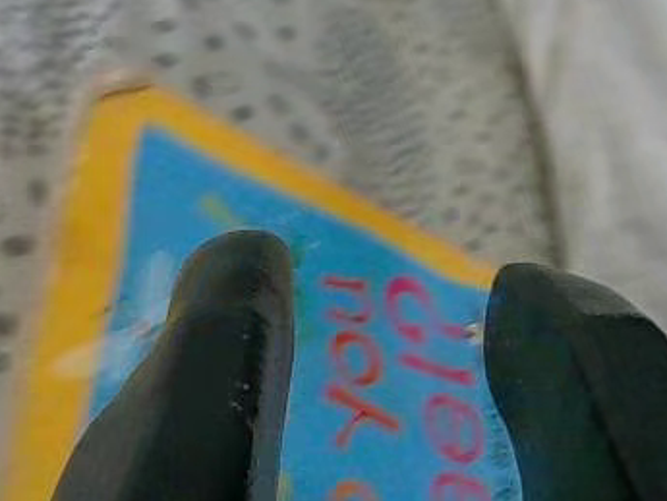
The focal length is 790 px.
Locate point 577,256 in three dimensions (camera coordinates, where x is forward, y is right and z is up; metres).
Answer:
(0.358, 0.111, -0.002)

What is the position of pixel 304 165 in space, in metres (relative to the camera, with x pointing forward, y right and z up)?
(0.273, -0.010, 0.030)

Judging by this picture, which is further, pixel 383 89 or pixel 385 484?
pixel 383 89

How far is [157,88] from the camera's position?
242mm

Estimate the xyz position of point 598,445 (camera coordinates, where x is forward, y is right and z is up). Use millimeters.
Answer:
(66, 22, -16)

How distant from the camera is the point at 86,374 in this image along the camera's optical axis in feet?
0.60

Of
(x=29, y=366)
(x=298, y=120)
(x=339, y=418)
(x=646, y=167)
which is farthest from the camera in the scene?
(x=646, y=167)

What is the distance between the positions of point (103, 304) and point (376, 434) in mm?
93

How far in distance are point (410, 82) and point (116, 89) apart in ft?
0.50

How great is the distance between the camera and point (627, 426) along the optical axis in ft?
0.21

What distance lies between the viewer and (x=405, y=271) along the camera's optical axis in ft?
0.92

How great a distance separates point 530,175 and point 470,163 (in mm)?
47

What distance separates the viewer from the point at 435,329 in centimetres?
27.9

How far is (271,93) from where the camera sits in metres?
0.28

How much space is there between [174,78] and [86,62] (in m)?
0.03

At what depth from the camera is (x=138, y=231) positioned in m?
0.21

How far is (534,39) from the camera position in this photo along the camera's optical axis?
41.4 centimetres

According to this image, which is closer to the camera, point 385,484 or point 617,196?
point 385,484

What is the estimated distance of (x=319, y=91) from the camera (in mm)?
296

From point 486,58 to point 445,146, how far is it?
89 mm

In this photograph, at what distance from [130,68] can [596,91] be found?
23.0 cm

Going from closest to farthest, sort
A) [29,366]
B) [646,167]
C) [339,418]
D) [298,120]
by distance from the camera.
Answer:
[29,366] < [339,418] < [298,120] < [646,167]

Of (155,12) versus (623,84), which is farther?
(623,84)
